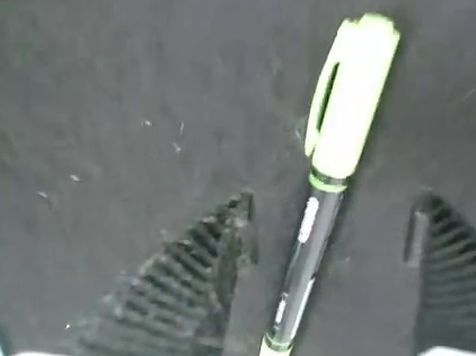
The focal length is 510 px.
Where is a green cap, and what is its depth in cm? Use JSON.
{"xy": [362, 51], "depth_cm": 12.0}
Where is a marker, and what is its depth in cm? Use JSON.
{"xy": [354, 71], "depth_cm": 12.3}
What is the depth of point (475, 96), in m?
0.14
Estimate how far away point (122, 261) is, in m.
0.17
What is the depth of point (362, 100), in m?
0.13
